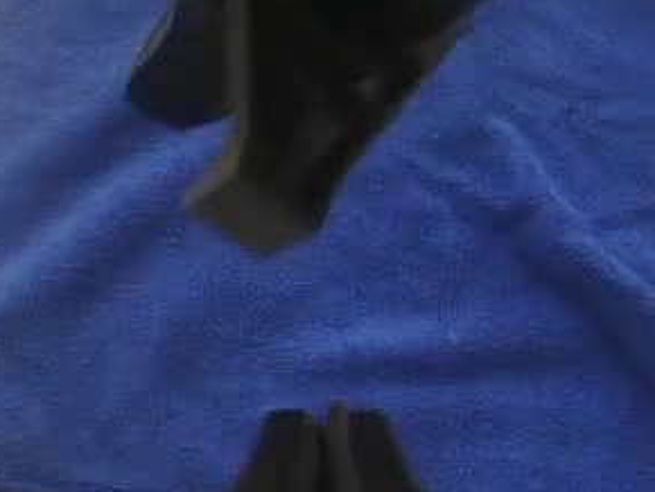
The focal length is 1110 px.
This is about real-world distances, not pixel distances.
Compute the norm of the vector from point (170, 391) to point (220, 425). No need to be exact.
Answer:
18 mm
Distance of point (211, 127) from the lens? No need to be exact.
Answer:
370 mm
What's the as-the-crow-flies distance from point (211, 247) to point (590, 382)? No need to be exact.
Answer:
122 mm
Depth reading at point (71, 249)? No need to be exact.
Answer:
342 mm
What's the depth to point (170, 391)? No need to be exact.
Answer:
323 mm
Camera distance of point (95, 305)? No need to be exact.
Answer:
334 mm
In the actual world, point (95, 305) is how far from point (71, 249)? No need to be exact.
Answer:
21 mm
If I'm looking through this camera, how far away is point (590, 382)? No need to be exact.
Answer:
336 mm
